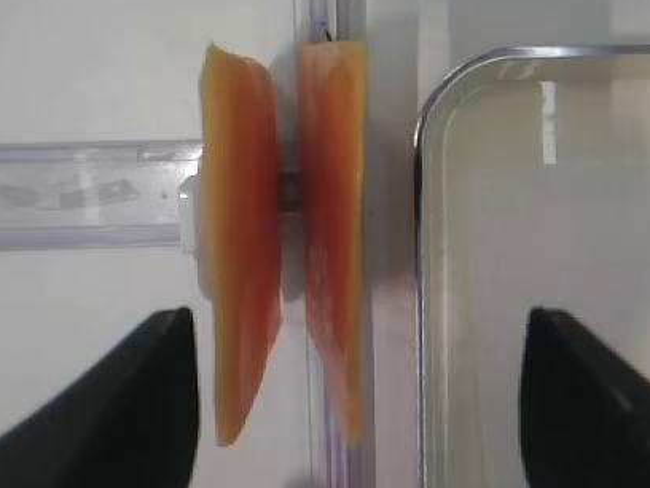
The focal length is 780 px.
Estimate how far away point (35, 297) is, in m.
0.26
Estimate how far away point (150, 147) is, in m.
0.25
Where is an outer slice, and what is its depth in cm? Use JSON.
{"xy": [238, 203], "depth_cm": 16.9}
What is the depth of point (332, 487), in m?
0.27
